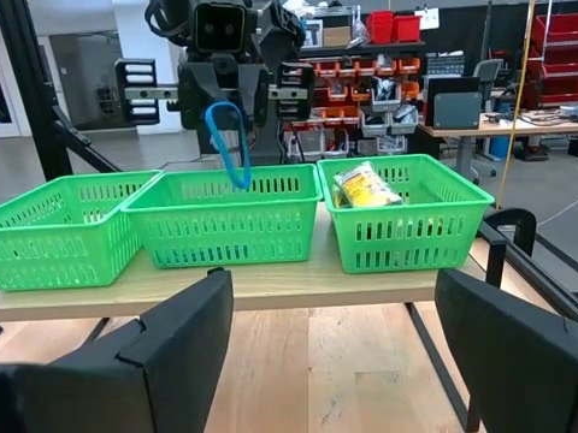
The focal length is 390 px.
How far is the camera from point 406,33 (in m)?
2.043

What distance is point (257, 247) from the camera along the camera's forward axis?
0.308m

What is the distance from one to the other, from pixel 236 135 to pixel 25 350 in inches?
14.94

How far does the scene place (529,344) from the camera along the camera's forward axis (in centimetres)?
6.8

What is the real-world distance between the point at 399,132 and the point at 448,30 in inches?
107.51

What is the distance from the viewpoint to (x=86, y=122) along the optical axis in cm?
490.9

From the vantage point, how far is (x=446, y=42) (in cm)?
411.5

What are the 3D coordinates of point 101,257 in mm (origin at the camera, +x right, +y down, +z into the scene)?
(-138, 31, 287)

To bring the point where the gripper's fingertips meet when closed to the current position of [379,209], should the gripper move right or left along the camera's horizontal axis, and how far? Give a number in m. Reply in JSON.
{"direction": "right", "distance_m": 0.049}

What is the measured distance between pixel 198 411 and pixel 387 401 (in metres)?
0.328

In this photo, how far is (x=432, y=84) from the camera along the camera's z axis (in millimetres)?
2038

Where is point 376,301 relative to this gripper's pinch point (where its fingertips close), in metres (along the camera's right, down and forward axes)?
(0.050, 0.042, 0.167)

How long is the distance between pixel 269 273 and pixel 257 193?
11.5 cm

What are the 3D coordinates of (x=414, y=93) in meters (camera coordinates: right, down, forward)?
(0.705, -0.691, 2.154)

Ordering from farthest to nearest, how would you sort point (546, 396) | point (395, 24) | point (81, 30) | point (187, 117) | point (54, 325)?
point (81, 30) > point (395, 24) > point (54, 325) > point (187, 117) > point (546, 396)

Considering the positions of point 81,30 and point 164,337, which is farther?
point 81,30

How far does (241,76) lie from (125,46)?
5.201 m

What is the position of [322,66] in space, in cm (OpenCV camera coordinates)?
(18.1, -81.7, 210.9)

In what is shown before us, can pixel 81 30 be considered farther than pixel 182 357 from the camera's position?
Yes

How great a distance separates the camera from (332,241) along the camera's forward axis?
0.343 m

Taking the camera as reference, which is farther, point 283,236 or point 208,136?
point 208,136

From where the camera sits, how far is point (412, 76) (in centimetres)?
215.2

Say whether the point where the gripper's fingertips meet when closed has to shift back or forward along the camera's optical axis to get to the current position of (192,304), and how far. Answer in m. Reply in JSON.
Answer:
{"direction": "back", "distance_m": 0.028}

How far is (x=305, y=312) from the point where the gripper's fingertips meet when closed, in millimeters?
414

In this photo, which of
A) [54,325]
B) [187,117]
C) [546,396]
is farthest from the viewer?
[54,325]

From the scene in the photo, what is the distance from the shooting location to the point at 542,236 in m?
2.493

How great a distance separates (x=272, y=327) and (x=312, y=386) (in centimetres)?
11.0
